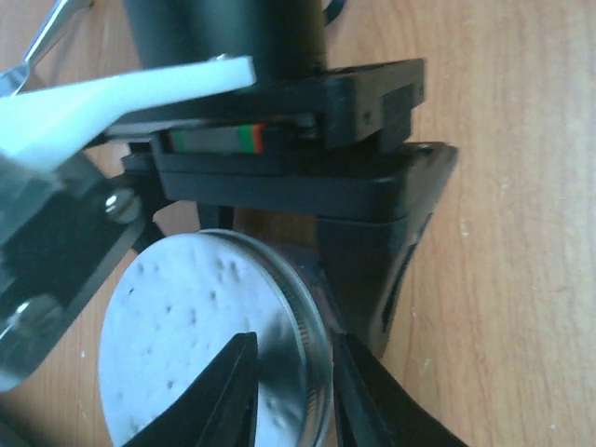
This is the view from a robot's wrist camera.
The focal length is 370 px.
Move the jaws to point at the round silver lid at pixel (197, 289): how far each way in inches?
left by 1.2 inches, up by 0.3 inches
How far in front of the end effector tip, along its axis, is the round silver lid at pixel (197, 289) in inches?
0.8 inches
